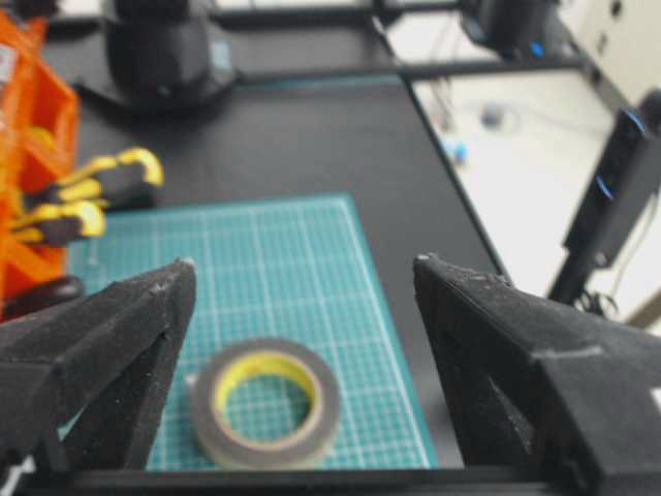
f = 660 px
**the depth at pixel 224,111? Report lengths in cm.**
I'd say 79.7 cm.

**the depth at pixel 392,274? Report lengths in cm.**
I'd say 63.8 cm.

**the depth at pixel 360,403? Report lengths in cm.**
I'd say 53.8 cm.

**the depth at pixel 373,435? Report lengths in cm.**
I'd say 51.9 cm.

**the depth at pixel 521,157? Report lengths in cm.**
I'd say 200.5 cm.

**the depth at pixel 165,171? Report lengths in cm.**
I'd say 71.8 cm.

